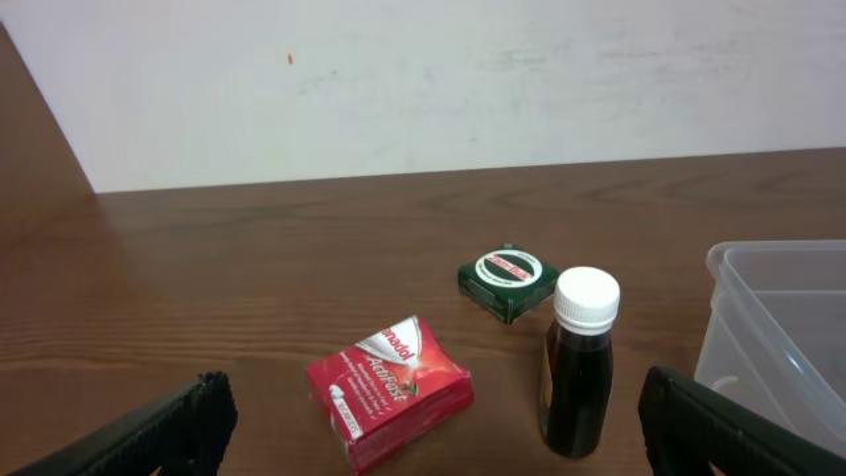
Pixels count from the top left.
**Question:** Which way is the small dark bottle seen at (x=576, y=370) from the fingertips, left or right, and how far in centimetres?
**Answer:** 7.7 cm to the right

**Question:** How far forward is the red box seen at (x=389, y=385), measured from the fingertips along where the gripper points in centimetres?
**Answer:** 12.5 cm

**Question:** What's the lateral misalignment of the green box seen at (x=506, y=279) relative to the jaws in centimetres?
**Answer:** 6.7 cm to the right

**Question:** Which way to the white ribbed cap seen at (x=586, y=288) from the tool tip, left or right?
**Answer:** Right

**Question:** Tell me how far into the scene the green box seen at (x=506, y=279) sits, measured from the camera. (in centimetres)
**Answer:** 35.7 cm

**Question:** How far must I translate sideways so my jaws align with the container seen at (x=773, y=348) in centimetres?
**Answer:** 16.7 cm to the right

**Question:** Tell me the distance from the camera to the white ribbed cap seen at (x=586, y=288). (in centimetres)
**Answer:** 20.7 cm

